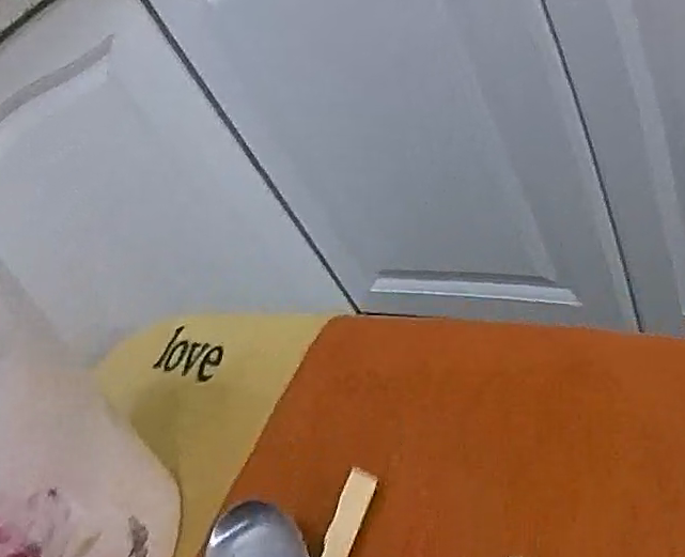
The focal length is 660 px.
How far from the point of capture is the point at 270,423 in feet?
0.764

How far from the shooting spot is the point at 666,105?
20.05 inches

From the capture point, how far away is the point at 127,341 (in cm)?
35.5

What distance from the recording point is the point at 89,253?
0.720 meters

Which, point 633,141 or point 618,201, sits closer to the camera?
point 633,141

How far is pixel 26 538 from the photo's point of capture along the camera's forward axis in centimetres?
16.6

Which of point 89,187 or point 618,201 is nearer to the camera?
point 618,201

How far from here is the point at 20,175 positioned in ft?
2.144

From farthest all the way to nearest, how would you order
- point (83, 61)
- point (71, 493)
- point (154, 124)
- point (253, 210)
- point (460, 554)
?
point (253, 210)
point (154, 124)
point (83, 61)
point (71, 493)
point (460, 554)

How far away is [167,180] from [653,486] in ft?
2.419

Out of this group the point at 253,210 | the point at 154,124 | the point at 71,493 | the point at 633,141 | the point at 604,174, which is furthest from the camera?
the point at 253,210

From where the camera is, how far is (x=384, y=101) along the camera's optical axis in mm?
692

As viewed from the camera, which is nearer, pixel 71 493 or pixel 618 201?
pixel 71 493

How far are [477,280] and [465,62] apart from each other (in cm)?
32.7

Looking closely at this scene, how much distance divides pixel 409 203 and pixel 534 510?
0.665 m

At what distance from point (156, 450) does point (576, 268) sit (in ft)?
1.891

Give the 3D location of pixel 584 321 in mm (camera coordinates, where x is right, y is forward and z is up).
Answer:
(294, 776, -46)

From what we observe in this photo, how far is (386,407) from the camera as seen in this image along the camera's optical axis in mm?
208

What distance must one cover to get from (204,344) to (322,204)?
0.600 metres

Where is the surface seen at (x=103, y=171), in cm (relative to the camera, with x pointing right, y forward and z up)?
(-27.6, 72.8, 13.9)

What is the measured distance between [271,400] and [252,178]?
26.79 inches

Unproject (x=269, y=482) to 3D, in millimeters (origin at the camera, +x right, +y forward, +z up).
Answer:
(-25, 211, -66)

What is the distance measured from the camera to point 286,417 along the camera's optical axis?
0.231m
